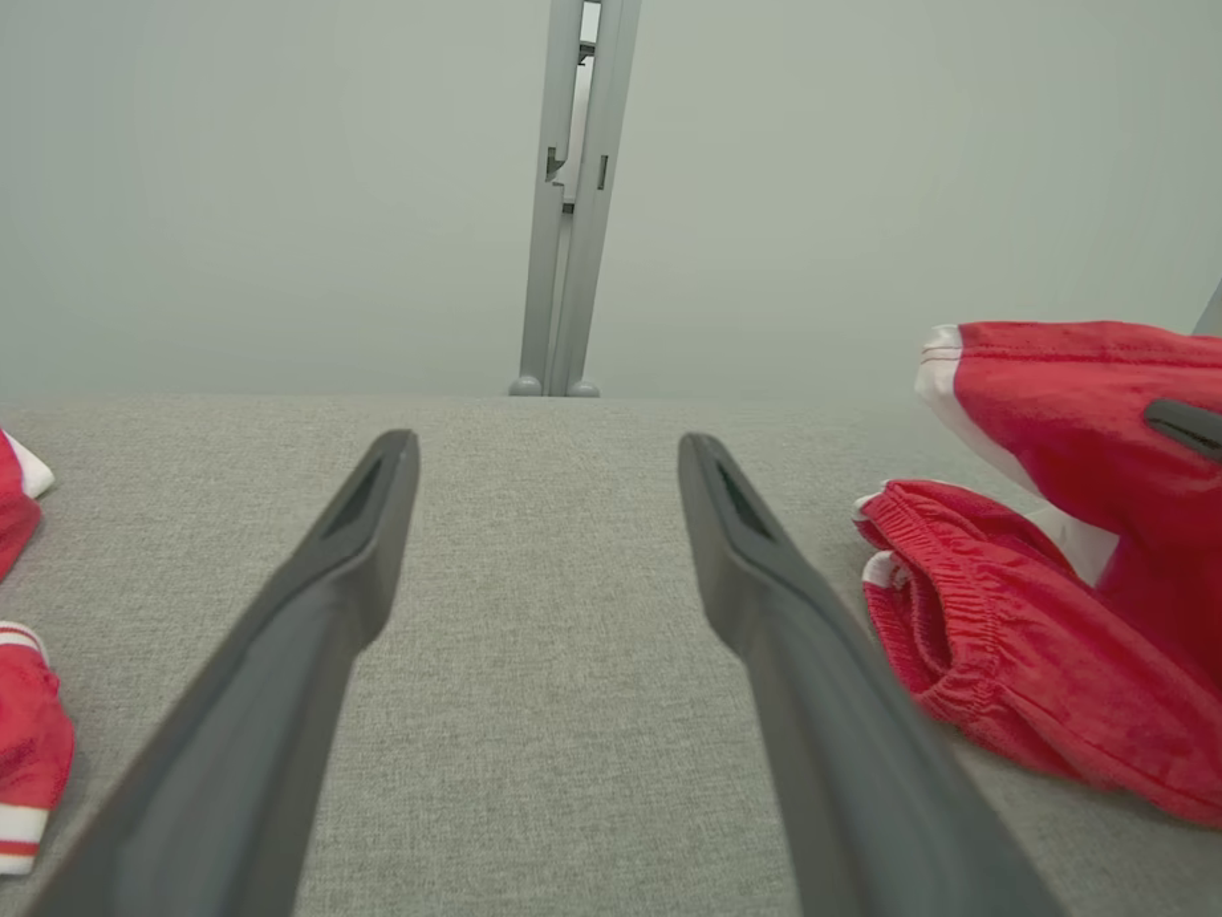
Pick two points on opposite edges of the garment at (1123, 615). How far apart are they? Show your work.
Real span ~ 16.7 cm
Endpoints: (1082, 782), (1194, 335)
Span in the image = sqrt((1194 - 1082)**2 + (782 - 335)**2) = 461 px
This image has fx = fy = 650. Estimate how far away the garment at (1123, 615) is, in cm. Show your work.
Distance from the camera = focal length * real span / span in the image = 650 * 16.7 / 461 = 23.5 cm
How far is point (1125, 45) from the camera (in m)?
0.69
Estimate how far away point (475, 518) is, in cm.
32.0
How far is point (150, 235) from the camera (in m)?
0.65
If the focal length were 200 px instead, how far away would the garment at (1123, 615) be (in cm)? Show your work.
Distance from the camera = focal length * real span / span in the image = 200 * 16.7 / 461 = 7.2 cm
